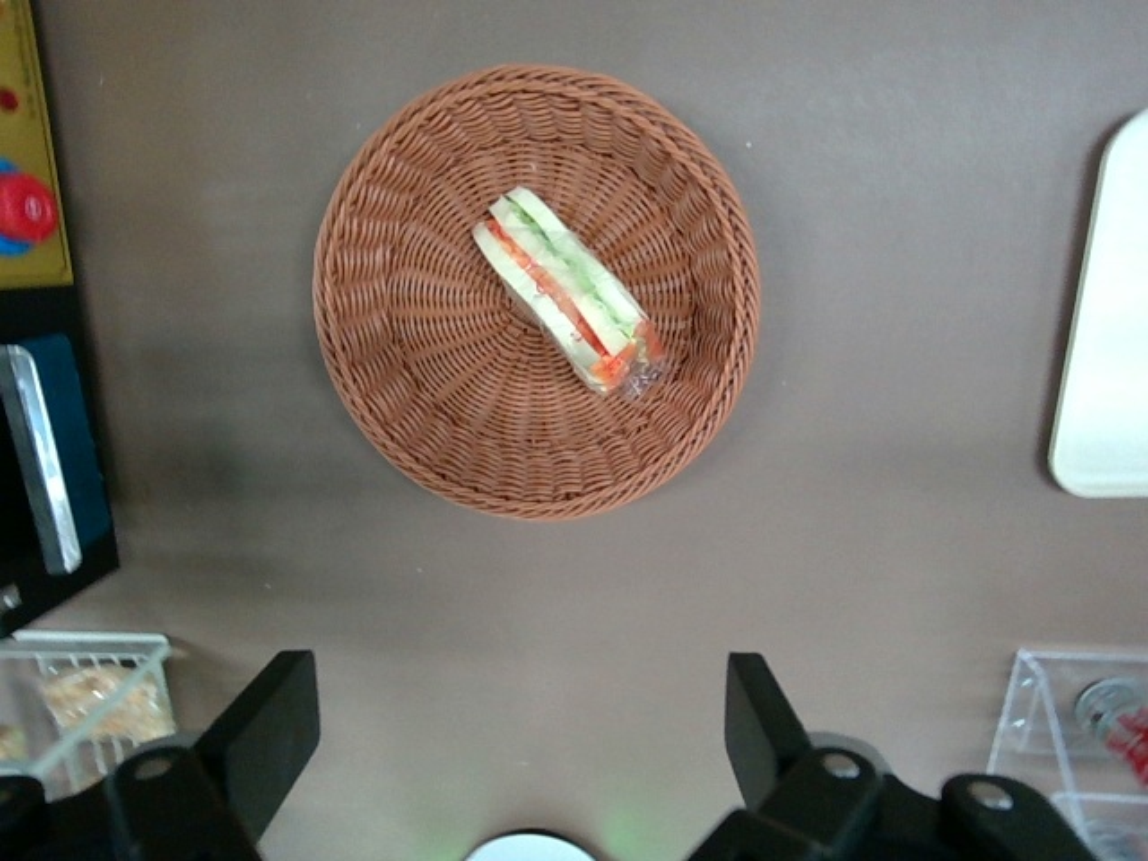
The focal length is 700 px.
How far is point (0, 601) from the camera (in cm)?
44.8
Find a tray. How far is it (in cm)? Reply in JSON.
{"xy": [1102, 321], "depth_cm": 47.9}
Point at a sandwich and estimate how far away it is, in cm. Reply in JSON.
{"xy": [565, 296], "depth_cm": 40.4}
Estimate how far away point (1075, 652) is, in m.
0.566
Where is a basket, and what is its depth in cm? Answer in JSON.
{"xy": [393, 375], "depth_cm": 50.6}
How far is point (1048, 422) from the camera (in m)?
0.510
